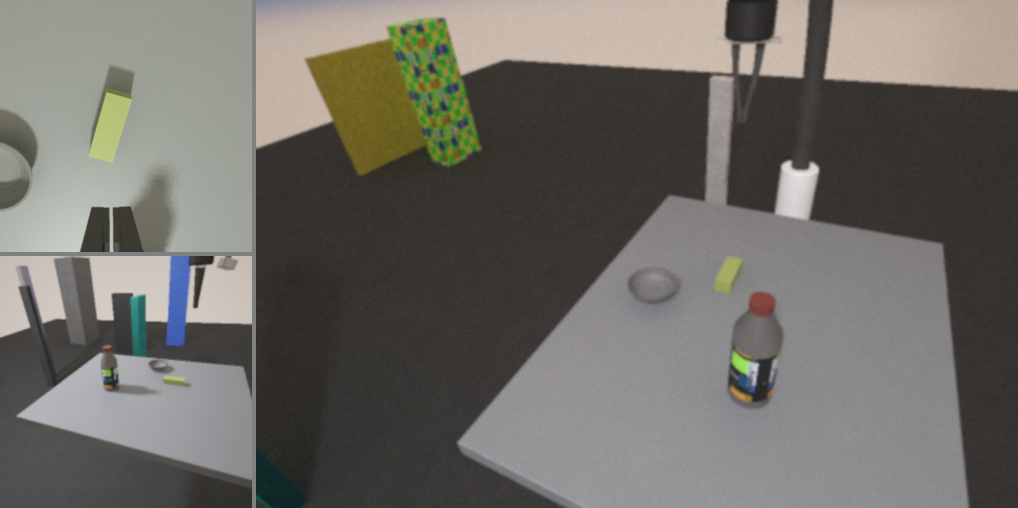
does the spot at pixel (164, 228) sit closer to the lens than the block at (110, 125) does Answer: No
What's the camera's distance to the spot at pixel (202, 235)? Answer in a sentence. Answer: It's 0.449 m away.
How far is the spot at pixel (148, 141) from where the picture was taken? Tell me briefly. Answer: Somewhere near 0.406 m.
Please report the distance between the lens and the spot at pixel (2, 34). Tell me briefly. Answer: Roughly 0.361 m from the viewpoint.
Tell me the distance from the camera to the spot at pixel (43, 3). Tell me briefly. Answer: Maybe 0.354 m.
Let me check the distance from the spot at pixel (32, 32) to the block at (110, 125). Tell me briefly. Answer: About 0.128 m, straight-line.
